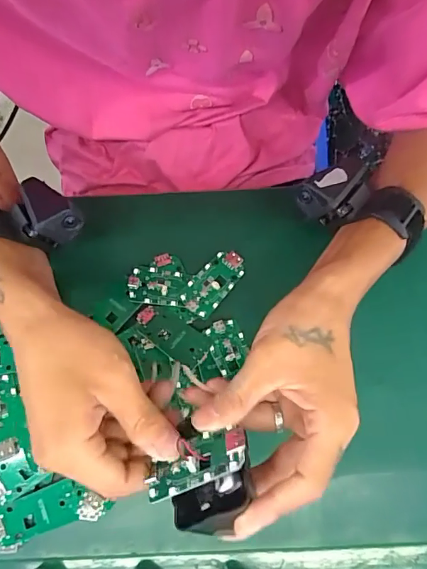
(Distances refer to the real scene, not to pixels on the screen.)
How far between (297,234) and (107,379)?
20.4 centimetres

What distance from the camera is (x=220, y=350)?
34.5 centimetres

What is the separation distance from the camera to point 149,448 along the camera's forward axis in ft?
0.802

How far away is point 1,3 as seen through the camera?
10.33 inches

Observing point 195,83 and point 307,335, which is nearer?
point 307,335

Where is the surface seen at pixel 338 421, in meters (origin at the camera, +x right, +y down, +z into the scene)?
(0.066, 0.073, 0.223)

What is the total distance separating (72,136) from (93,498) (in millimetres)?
380

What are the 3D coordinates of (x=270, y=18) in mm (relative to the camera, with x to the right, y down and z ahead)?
(38, -176, 278)

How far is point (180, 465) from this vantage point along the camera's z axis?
240mm

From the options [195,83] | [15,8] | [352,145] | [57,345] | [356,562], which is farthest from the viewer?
[352,145]

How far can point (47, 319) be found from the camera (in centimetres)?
24.6

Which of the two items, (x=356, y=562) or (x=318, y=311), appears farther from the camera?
(x=356, y=562)

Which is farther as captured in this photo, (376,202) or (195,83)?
(195,83)

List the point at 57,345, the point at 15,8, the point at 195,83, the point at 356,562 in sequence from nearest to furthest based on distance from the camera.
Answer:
the point at 57,345 → the point at 15,8 → the point at 356,562 → the point at 195,83

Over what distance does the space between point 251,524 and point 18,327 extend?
0.552ft

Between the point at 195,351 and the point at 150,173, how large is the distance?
220mm

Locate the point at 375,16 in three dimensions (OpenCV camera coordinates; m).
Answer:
(0.106, -0.176, 0.277)

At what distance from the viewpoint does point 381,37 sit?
294 millimetres

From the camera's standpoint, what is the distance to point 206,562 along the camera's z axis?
32.4 centimetres

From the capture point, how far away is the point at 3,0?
26.0 cm

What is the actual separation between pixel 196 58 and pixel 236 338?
0.231 meters

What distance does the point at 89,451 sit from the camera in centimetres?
22.5
